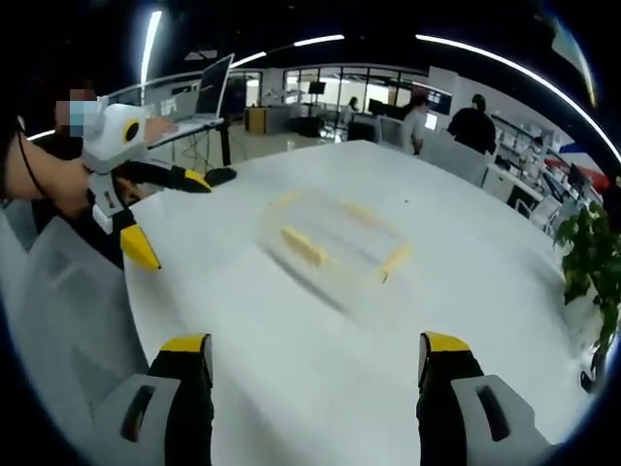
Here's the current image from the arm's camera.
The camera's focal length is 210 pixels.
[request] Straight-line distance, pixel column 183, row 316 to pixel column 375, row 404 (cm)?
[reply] I get 23.9cm.
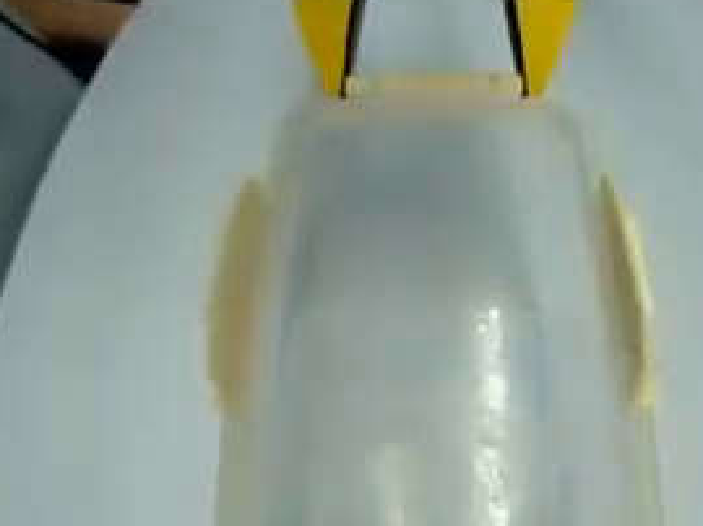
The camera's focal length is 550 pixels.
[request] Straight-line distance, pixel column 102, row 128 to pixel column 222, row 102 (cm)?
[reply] I get 8.5cm.
